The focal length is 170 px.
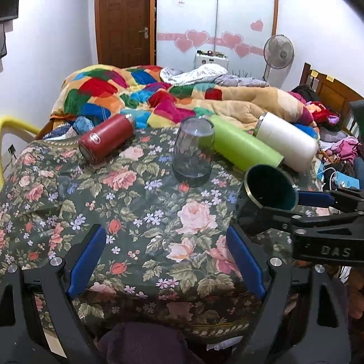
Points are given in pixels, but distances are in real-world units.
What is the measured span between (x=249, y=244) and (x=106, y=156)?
0.942 feet

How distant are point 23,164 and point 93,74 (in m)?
0.57

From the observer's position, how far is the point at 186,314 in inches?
9.85

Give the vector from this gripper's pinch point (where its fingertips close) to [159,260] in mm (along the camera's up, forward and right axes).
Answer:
(-64, 66, -14)

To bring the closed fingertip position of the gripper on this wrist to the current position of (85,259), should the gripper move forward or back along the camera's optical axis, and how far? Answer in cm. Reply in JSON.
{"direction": "back", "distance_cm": 5.6}

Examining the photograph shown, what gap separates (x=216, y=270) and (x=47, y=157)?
0.54m

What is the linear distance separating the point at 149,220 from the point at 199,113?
0.52 m

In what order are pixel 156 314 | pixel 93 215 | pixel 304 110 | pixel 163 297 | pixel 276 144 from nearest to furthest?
pixel 163 297, pixel 93 215, pixel 156 314, pixel 276 144, pixel 304 110

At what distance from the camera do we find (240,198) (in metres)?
0.19

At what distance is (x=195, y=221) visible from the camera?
0.24 metres

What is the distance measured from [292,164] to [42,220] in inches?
20.07

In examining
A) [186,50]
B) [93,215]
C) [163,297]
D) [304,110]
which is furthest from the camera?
[186,50]

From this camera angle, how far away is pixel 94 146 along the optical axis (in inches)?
10.33

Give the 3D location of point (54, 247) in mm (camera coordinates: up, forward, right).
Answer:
(-96, 185, -181)

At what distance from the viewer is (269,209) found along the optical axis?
0.15 m

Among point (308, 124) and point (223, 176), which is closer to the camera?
point (223, 176)

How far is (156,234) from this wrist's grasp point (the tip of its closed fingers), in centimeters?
9.9

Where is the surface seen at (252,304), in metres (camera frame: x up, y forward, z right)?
(-0.244, 0.259, 0.147)

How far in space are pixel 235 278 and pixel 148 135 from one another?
0.32 meters

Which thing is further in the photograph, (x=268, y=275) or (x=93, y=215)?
(x=93, y=215)

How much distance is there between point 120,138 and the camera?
309 mm

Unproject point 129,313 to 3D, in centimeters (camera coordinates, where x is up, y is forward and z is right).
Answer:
(-23.4, 22.8, -8.6)

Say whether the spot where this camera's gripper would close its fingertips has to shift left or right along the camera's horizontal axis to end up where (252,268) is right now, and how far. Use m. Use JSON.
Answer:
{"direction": "right", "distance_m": 0.049}

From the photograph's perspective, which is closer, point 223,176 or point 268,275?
point 268,275

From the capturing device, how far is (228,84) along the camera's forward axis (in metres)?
0.72

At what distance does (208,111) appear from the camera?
2.110ft

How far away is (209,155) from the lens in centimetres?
27.0
